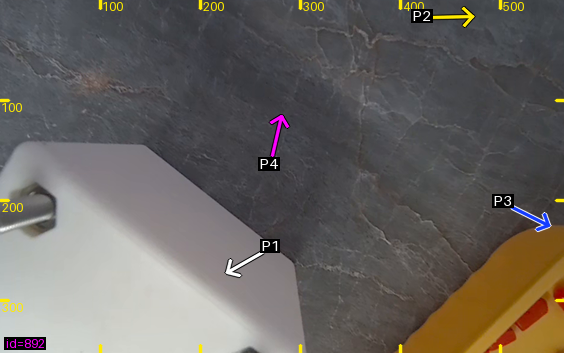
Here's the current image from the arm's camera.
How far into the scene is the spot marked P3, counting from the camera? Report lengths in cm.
23.2
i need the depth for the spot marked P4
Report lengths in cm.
22.7
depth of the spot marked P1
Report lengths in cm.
14.0
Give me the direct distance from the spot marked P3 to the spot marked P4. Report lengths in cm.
16.1
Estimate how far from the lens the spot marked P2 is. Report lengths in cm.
22.7
